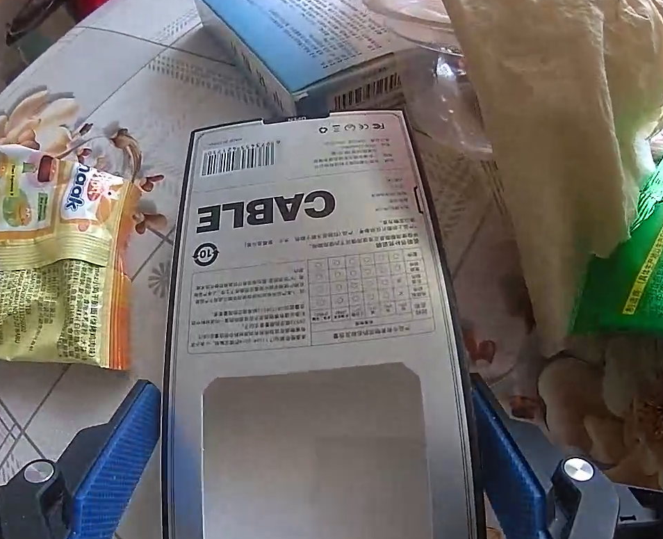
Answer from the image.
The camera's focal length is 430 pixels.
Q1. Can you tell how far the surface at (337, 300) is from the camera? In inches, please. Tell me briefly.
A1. About 4.3 inches from the camera.

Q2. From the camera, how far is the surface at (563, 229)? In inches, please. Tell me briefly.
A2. Roughly 4.1 inches.

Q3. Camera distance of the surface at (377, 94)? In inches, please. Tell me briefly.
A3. It's roughly 6.5 inches from the lens.

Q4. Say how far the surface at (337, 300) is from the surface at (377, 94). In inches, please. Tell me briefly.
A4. Looks like 3.8 inches.

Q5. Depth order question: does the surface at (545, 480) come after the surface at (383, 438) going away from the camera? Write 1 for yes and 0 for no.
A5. 0

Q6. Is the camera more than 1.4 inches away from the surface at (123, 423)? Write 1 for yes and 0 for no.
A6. 1

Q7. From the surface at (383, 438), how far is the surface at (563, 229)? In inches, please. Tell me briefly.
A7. ~2.8 inches

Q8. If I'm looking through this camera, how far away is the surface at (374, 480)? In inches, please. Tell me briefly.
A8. About 3.4 inches.

